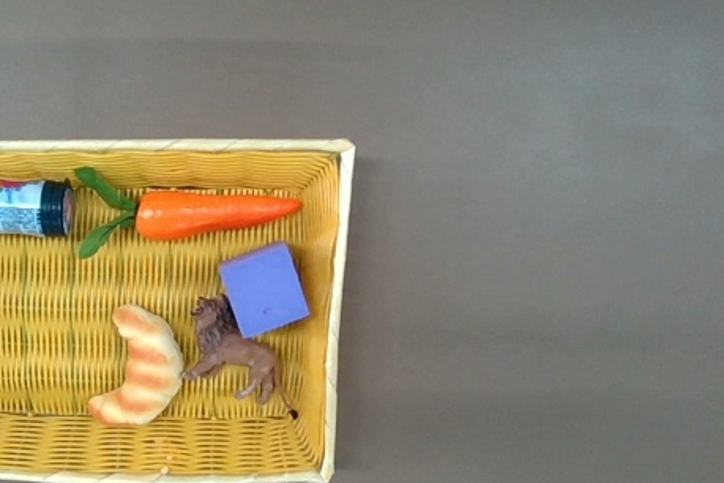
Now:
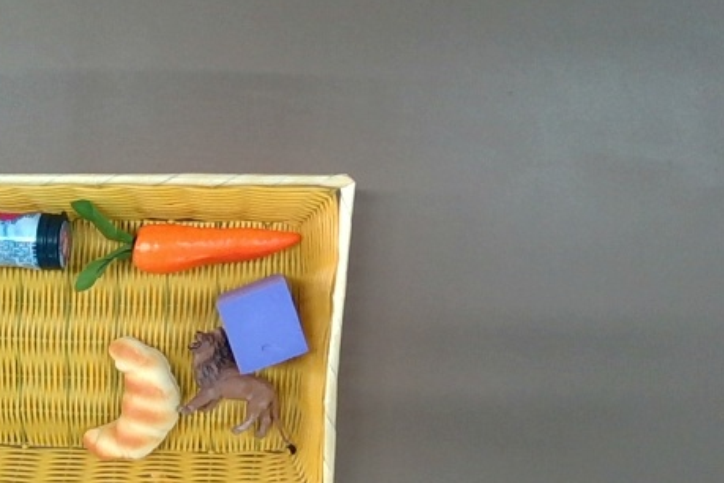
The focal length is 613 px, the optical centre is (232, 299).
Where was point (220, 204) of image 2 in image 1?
[221, 170]
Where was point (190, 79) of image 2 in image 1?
[191, 47]
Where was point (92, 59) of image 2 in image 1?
[93, 27]
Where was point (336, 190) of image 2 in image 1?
[337, 154]
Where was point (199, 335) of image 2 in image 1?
[202, 301]
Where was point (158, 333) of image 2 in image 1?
[161, 301]
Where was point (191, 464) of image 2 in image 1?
[194, 430]
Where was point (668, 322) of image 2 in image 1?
[664, 287]
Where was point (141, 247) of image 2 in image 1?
[143, 213]
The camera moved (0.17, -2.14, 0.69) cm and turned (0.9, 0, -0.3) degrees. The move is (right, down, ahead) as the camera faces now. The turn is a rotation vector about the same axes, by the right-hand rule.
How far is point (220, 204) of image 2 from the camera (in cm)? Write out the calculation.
Match in image 1: (221, 170)
Lens distortion: small
Corrected for the turn = (221, 170) rotated by (-0.9, 0, 0.3) degrees = (222, 180)
Disparity in y = 180 − 204 = -24 px
Pixels from centre = 180 − 299 = -119 px
Depth = (focal length × move down − pixels from centre × move ahead) / disparity = (613 × (-2.14) − (-119) × 0.69) / (-24) = (-1311.82 − (-82.11)) / (-24) = -1229.71 / (-24) = 51.2 cm
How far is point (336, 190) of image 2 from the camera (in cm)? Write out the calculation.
Match in image 1: (337, 154)
Lens distortion: small
Corrected for the turn = (337, 154) rotated by (-0.9, 0, 0.3) degrees = (337, 165)
Disparity in y = 165 − 190 = -25 px
Pixels from centre = 165 − 299 = -134 px
Depth = (focal length × move down − pixels from centre × move ahead) / disparity = (613 × (-2.14) − (-134) × 0.69) / (-25) = (-1311.82 − (-92.46)) / (-25) = -1219.36 / (-25) = 48.8 cm
